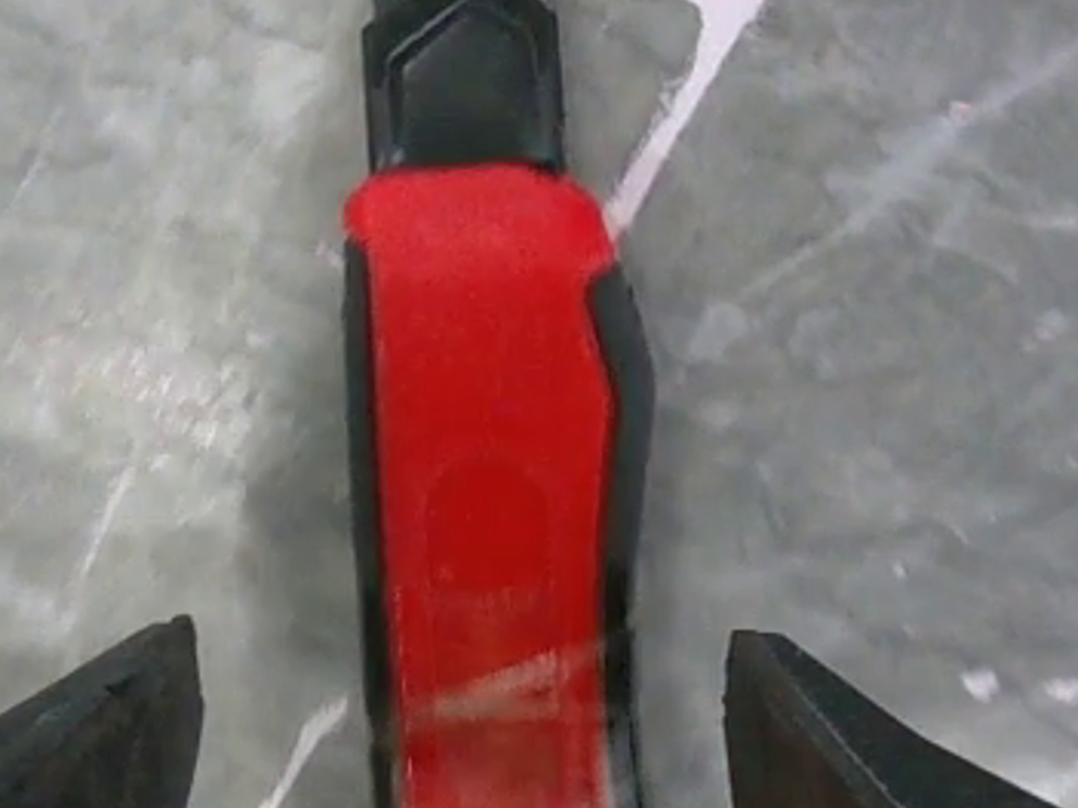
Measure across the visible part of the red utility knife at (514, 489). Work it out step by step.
True size ≈ 3.1 cm
Opposite edges: (354, 506), (642, 477)
Apparent size = √((642 − 354)² + (506 − 477)²) = 289 px
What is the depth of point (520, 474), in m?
0.138
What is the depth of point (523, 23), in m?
0.135
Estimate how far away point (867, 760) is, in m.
0.100
